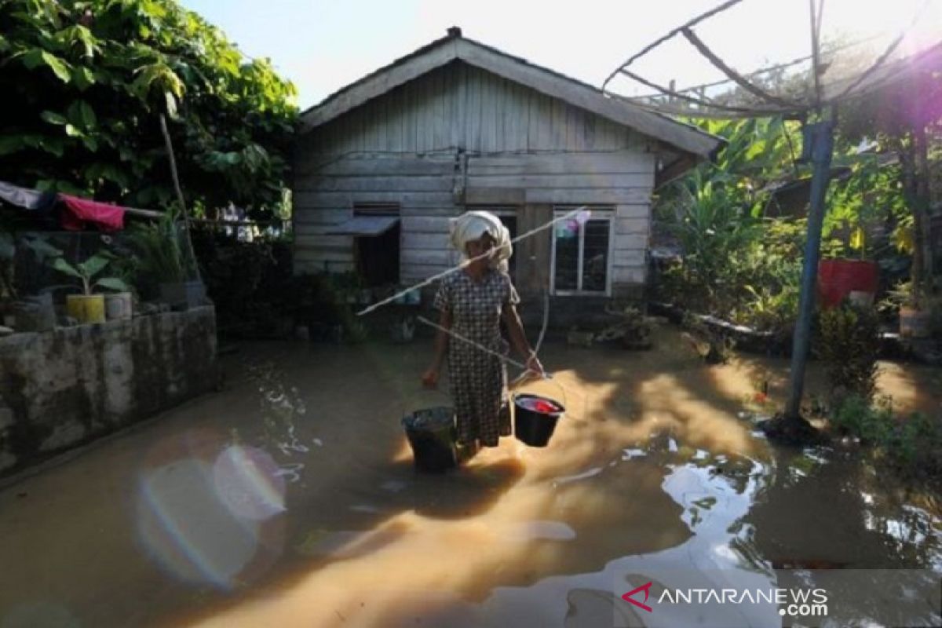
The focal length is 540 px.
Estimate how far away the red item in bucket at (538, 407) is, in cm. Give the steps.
Opposite edges: (522, 402), (559, 409)
Physical size ≈ 27.7 cm
Size in the image = √((559 − 522)² + (409 − 402)²) = 38 px
Depth = focal length × physical size ÷ size in the image = 540 × 27.7 ÷ 38 = 393.6 cm
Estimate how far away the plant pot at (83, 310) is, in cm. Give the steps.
Opposite edges: (66, 308), (105, 308)
Physical size ≈ 33.7 cm
Size in the image = 105 − 66 = 39 px
Depth = focal length × physical size ÷ size in the image = 540 × 33.7 ÷ 39 = 466.6 cm
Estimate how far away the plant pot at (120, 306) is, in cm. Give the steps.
Opposite edges: (105, 306), (134, 306)
Physical size ≈ 27.0 cm
Size in the image = 134 − 105 = 29 px
Depth = focal length × physical size ÷ size in the image = 540 × 27.0 ÷ 29 = 502.8 cm
